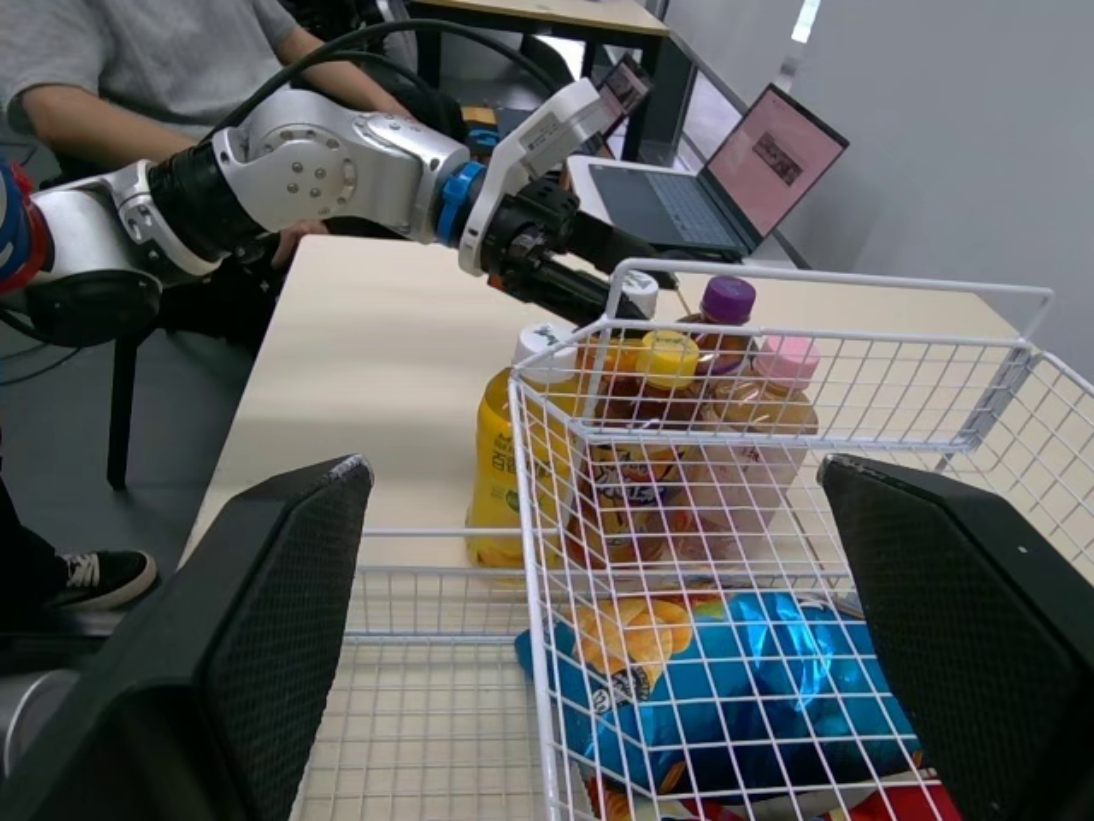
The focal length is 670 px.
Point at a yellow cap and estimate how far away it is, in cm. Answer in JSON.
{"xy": [670, 354], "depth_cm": 32.5}
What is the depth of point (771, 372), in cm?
34.4
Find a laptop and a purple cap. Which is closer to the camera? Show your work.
Laptop: pixel (720, 212), depth ≈ 117.7 cm
Purple cap: pixel (727, 303), depth ≈ 38.0 cm
Depths: 38.0 < 117.7
Answer: purple cap
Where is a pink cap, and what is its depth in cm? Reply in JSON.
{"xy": [788, 360], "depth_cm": 34.0}
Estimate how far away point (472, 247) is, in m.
0.354
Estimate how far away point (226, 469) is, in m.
0.422
